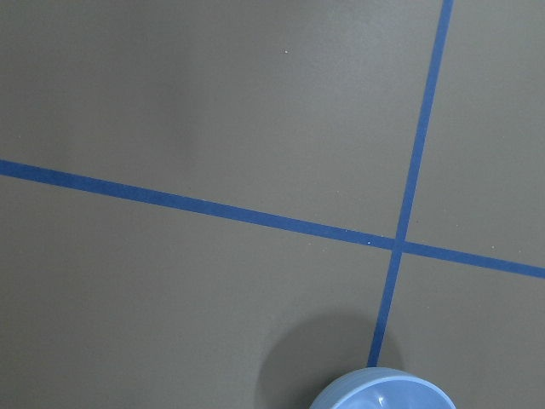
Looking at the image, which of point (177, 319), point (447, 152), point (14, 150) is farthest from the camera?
point (447, 152)

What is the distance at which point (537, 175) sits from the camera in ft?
1.216

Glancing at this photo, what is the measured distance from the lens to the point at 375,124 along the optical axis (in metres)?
0.326

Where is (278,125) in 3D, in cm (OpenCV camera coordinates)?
(0.5, -6.2, 30.6)

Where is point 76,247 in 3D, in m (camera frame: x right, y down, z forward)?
(-0.138, 0.029, 0.279)

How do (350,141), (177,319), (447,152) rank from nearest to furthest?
(177,319), (350,141), (447,152)

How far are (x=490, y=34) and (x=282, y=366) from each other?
33.7 cm

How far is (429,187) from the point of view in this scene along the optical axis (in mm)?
343

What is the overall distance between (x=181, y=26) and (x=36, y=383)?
0.900 feet

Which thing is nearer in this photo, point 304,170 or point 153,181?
point 153,181

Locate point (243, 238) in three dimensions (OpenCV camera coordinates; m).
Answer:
(-0.023, 0.025, 0.307)

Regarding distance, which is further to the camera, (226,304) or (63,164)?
(226,304)

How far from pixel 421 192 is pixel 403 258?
0.060m

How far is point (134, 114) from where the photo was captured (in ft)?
0.920

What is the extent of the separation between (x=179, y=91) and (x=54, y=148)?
0.094m

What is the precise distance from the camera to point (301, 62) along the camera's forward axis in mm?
306

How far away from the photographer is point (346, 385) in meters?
0.292

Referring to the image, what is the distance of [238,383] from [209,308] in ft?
0.221

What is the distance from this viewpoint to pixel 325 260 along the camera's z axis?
0.325 metres

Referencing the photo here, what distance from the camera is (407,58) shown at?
32.8 centimetres

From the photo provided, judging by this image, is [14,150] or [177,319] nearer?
[14,150]

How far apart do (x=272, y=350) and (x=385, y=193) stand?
160 mm

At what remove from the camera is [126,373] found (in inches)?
11.58
